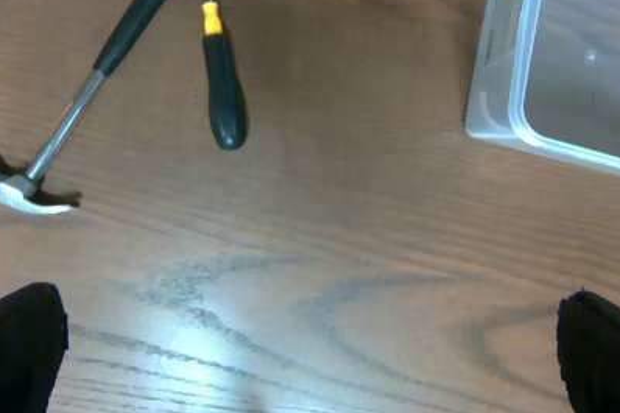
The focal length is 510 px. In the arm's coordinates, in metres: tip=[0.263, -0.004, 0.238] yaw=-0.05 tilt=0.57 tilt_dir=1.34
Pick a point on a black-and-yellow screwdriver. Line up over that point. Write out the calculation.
Black-and-yellow screwdriver: pixel (217, 66)
Going straight down, the gripper lands at: (269, 223)
Offset right in the picture ≈ -0.036 m
Offset up in the picture ≈ 0.102 m
Picture right, in the arm's axes = (cos(yaw), sin(yaw)) = (cos(-0.05), sin(-0.05)) = (0.999, -0.050)
Picture up, in the arm's axes = (-sin(yaw), cos(yaw)) = (0.050, 0.999)
Move = offset right × picture right + offset up × picture up = -0.036 × (0.999, -0.050) + 0.102 × (0.050, 0.999) = (-0.031, 0.104) m
Target = tip + move = (0.263, -0.004) + (-0.031, 0.104) = (0.232, 0.100) m
Length of the move = √((-0.031)² + 0.104²) = 0.109 m
Already lined up (within 0.02 m)? 0.109 ≥ 0.02, so no
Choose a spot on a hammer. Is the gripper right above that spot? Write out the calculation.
Hammer: pixel (69, 111)
Going straight down, the gripper lands at: (269, 223)
Offset right in the picture ≈ -0.133 m
Offset up in the picture ≈ 0.071 m
Picture right, in the arm's axes = (cos(yaw), sin(yaw)) = (cos(-0.05), sin(-0.05)) = (0.999, -0.050)
Picture up, in the arm's axes = (-sin(yaw), cos(yaw)) = (0.050, 0.999)
Move = offset right × picture right + offset up × picture up = -0.133 × (0.999, -0.050) + 0.071 × (0.050, 0.999) = (-0.129, 0.078) m
Target = tip + move = (0.263, -0.004) + (-0.129, 0.078) = (0.134, 0.074) m
Length of the move = √((-0.129)² + 0.078²) = 0.151 m
Lined up (within 0.02 m)? 0.151 ≥ 0.02, so no
